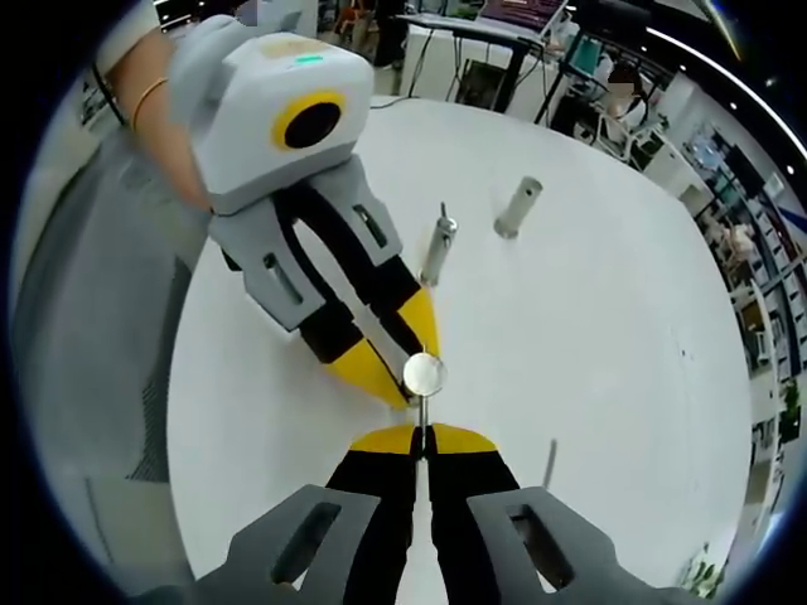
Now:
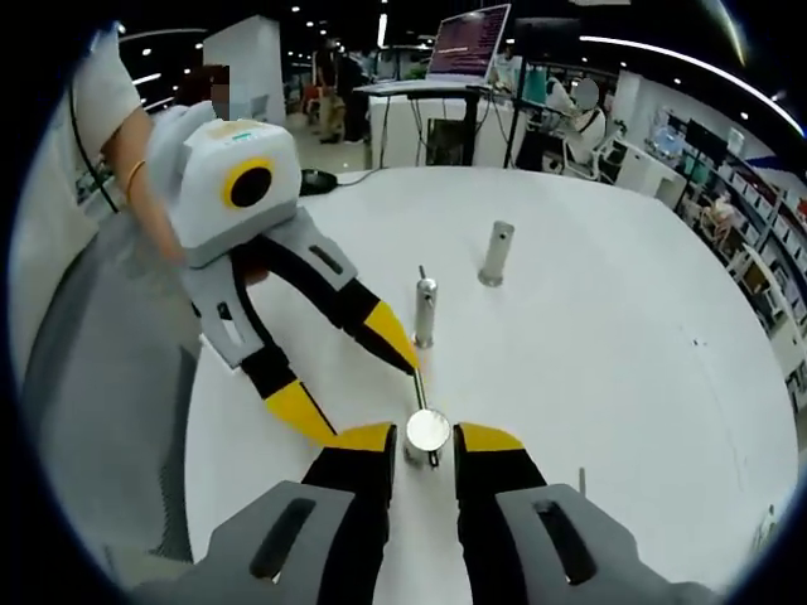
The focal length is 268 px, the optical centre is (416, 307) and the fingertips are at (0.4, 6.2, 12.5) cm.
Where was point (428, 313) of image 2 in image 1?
[441, 252]
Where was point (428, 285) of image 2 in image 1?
[448, 225]
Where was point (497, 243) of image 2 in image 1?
[522, 198]
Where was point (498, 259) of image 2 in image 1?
[519, 213]
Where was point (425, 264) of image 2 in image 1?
[447, 201]
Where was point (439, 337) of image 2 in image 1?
[446, 277]
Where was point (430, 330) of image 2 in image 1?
[439, 269]
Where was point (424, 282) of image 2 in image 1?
[444, 221]
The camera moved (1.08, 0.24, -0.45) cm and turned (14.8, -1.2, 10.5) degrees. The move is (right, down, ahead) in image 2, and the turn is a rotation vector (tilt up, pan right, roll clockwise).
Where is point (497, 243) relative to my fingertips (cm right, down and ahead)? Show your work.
Same point in image 1: (522, 198)
Lens distortion: too large to triangulate
Depth: about 22.5 cm
Right of the camera: about 7.2 cm
Down from the camera: about -5.7 cm
From the fingertips = (right, down, depth) - fingertips = (7.2, -5.7, 22.5) - (0.4, 6.2, 12.5) = (6.8, -11.9, 10.0) cm
Would the fingertips close on that exact spot? no
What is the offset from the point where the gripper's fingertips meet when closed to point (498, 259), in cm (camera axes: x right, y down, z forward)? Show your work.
Same point in image 1: (519, 213)
Lens distortion: too large to triangulate
Depth: about 23.7 cm
Right of the camera: about 7.6 cm
Down from the camera: about -4.5 cm
From the fingertips = (right, down, depth) - fingertips = (7.6, -4.5, 23.7) - (0.4, 6.2, 12.5) = (7.2, -10.7, 11.2) cm
Would the fingertips close on that exact spot? no
